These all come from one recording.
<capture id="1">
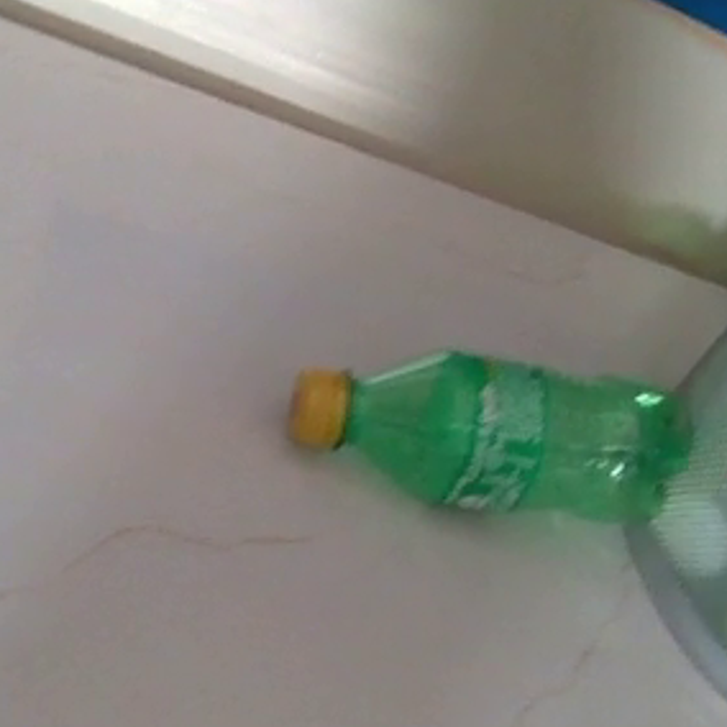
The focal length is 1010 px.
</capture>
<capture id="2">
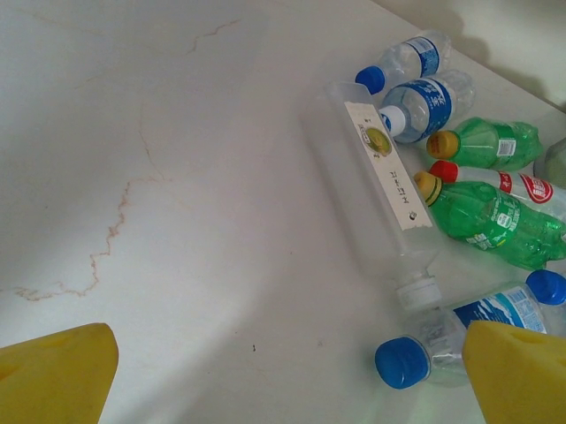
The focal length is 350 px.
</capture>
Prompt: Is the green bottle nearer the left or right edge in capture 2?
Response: right

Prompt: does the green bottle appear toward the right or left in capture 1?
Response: right

